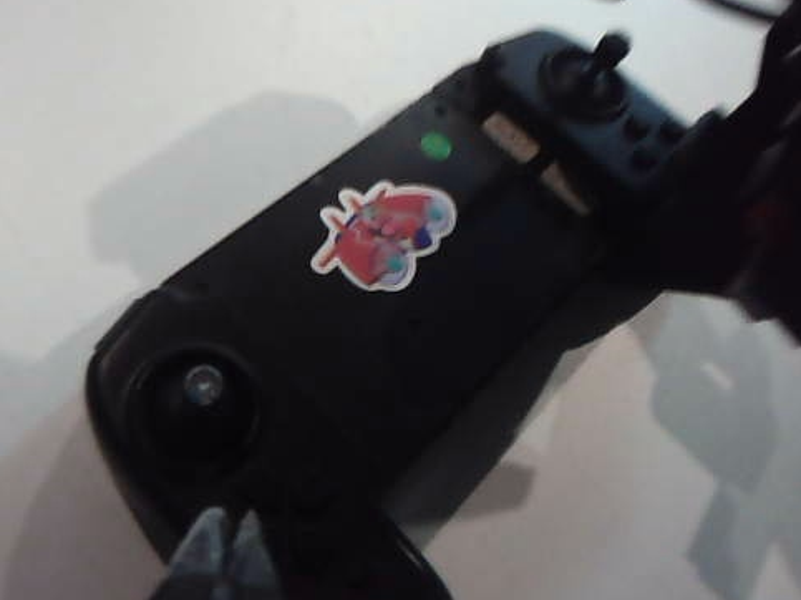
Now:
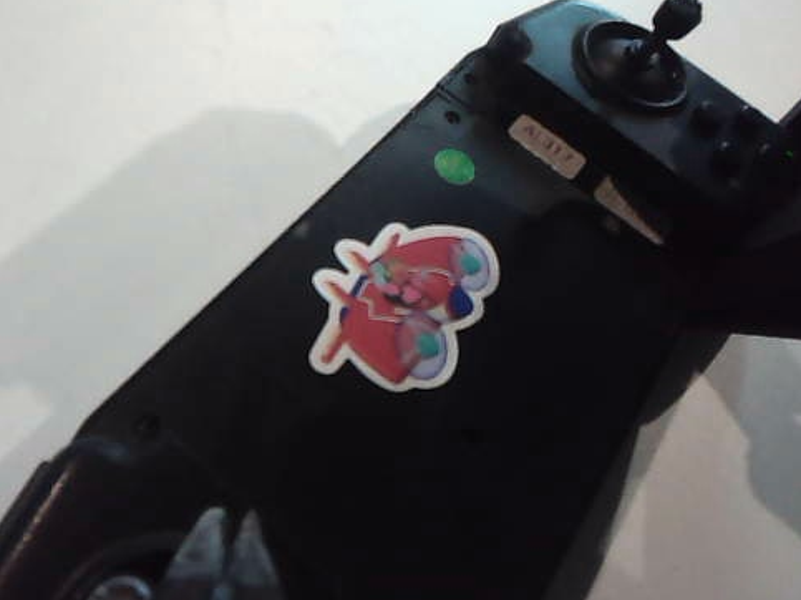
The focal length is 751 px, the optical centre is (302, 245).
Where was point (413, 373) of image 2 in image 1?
[381, 280]
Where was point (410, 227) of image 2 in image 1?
[395, 186]
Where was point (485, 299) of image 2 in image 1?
[441, 238]
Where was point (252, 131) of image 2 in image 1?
[299, 109]
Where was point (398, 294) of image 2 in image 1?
[379, 228]
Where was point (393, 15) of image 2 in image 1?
[421, 26]
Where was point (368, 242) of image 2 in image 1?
[363, 193]
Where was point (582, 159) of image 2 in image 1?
[536, 149]
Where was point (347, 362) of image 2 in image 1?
[336, 268]
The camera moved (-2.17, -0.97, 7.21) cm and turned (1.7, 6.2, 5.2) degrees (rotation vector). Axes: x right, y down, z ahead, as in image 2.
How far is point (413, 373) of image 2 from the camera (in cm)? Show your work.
Match in image 1: (381, 280)
Lens distortion: small
Corrected for the turn = (381, 280) rotated by (-1.7, -6.2, -5.2) degrees = (303, 298)
Disparity in x = 303 - 413 = -110 px
Pixels from centre = 303 - 302 = 1 px
Depth = (focal length * move right - pixels from centre * move ahead) / disparity = (751 * (-2.17) - 1 * 7.21) / (-110) = (-1629.67 - 7.21) / (-110) = -1636.88 / (-110) = 14.9 cm
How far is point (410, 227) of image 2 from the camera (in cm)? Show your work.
Match in image 1: (395, 186)
Lens distortion: small
Corrected for the turn = (395, 186) rotated by (-1.7, -6.2, -5.2) degrees = (309, 204)
Disparity in x = 309 - 410 = -101 px
Pixels from centre = 309 - 302 = 7 px
Depth = (focal length * move right - pixels from centre * move ahead) / disparity = (751 * (-2.17) - 7 * 7.21) / (-101) = (-1629.67 - 50.47) / (-101) = -1680.14 / (-101) = 16.6 cm
